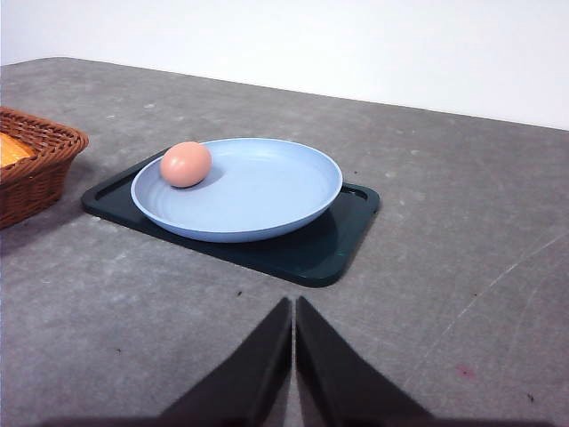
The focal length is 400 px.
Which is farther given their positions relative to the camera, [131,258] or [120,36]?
[120,36]

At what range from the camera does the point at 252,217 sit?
0.379 metres

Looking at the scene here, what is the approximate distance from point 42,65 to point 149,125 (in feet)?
1.544

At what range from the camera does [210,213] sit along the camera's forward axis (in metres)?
0.383

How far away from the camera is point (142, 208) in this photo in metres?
0.342

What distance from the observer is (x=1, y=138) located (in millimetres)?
411

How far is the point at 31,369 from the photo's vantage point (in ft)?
0.791

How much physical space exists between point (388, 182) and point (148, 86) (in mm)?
525

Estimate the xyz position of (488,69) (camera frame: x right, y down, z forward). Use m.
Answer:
(0.316, -0.229, 0.650)

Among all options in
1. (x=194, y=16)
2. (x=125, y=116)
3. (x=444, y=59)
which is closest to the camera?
(x=125, y=116)

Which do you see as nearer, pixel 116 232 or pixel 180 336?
pixel 180 336

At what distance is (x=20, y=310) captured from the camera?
28.1cm

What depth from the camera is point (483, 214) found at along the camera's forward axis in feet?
1.359

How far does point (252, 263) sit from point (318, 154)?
16.6 centimetres

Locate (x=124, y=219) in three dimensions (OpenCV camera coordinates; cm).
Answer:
(-15.5, 0.6, 37.3)

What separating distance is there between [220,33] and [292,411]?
29.12 inches

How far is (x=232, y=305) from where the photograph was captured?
0.961 feet

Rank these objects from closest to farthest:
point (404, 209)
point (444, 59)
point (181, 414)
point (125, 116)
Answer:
point (181, 414)
point (404, 209)
point (125, 116)
point (444, 59)

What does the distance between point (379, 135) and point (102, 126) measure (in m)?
0.402

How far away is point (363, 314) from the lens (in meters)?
0.290

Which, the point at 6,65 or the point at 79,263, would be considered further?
the point at 6,65

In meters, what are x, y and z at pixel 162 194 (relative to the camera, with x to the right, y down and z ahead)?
(-0.130, -0.018, 0.403)

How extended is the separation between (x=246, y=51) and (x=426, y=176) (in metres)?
0.475
